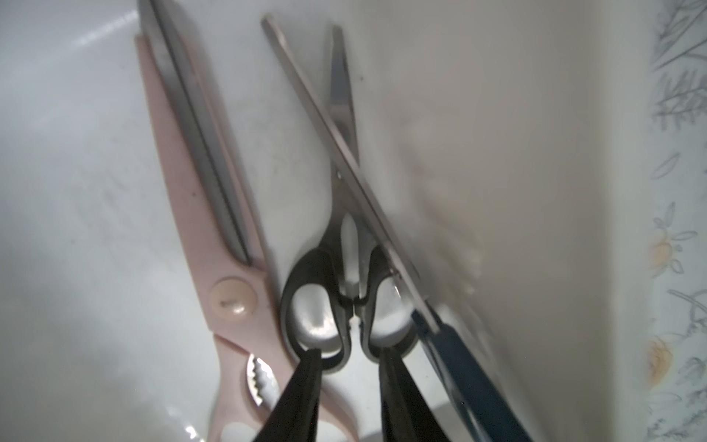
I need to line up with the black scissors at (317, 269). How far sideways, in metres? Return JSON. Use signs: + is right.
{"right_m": -0.013}
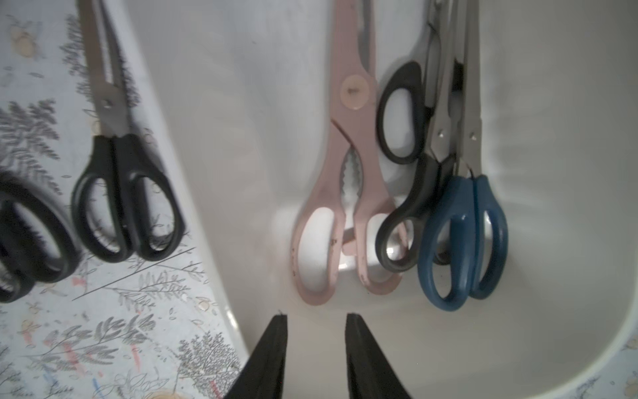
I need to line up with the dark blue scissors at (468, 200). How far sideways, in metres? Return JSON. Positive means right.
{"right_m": 0.081}
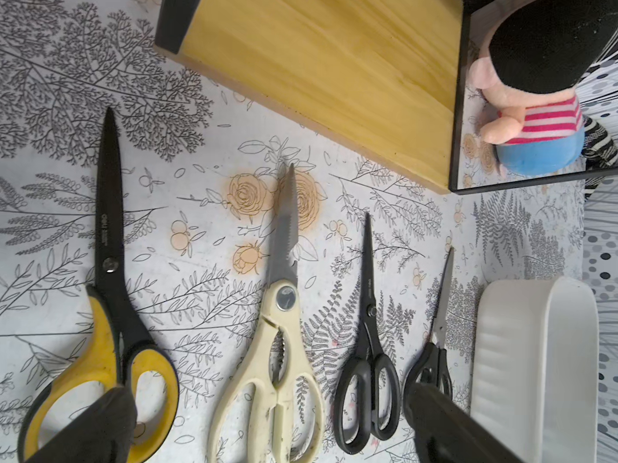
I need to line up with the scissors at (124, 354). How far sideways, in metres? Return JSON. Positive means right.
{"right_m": -0.071}
